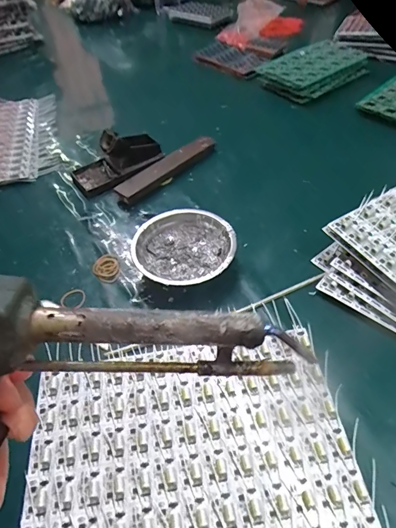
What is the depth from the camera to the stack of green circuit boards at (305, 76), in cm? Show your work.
Edge pixels: (269, 89), (364, 52)
Physical size across the view ≈ 21.7 cm
Size in the image = sqrt((364 - 269)^2 + (89 - 52)^2) = 102 px
Focal length ≈ 380 px
Distance = focal length * physical size / size in the image = 380 * 21.7 / 102 = 80.8 cm
